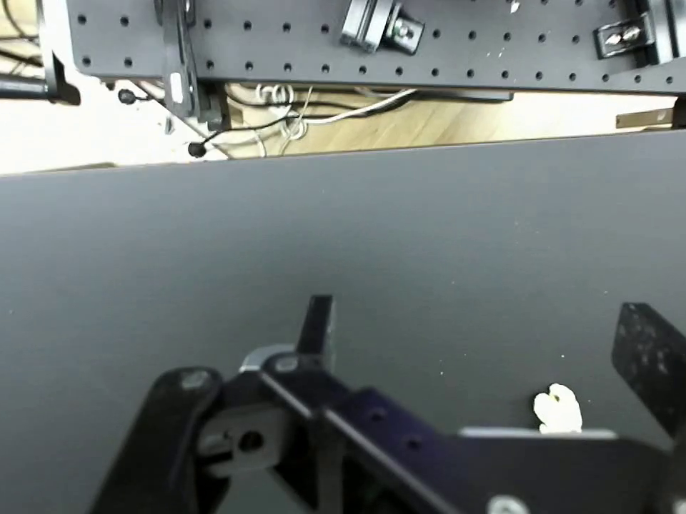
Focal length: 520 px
### Estimate the distance between the camera and the bunny toy at (557, 410). Answer in inches.
Relative to the camera, the bunny toy at (557, 410) sits at a depth of 20.1 inches.

### Estimate the distance between the camera and the perforated mounting plate at (455, 61). Answer in inches.
Relative to the camera, the perforated mounting plate at (455, 61) sits at a depth of 17.2 inches.

### Estimate the distance between the camera and pixel (190, 425). Answer in inches.
Relative to the camera, pixel (190, 425) sits at a depth of 3.8 inches.

### Estimate the distance between the camera and pixel (350, 255). Answer in inches.
Relative to the camera, pixel (350, 255) sits at a depth of 18.6 inches.

### Estimate the distance between the camera and pixel (642, 431). Answer in inches.
Relative to the camera, pixel (642, 431) sits at a depth of 20.7 inches.

### Estimate the distance between the camera and pixel (324, 51). Answer in inches.
Relative to the camera, pixel (324, 51) sits at a depth of 16.9 inches.

### Would you say pixel (618, 485) sits under 4 inches away from the camera?
yes

### How far back from the lens is pixel (249, 299), in inches?
Along the camera's viewing axis, pixel (249, 299) is 18.8 inches out.

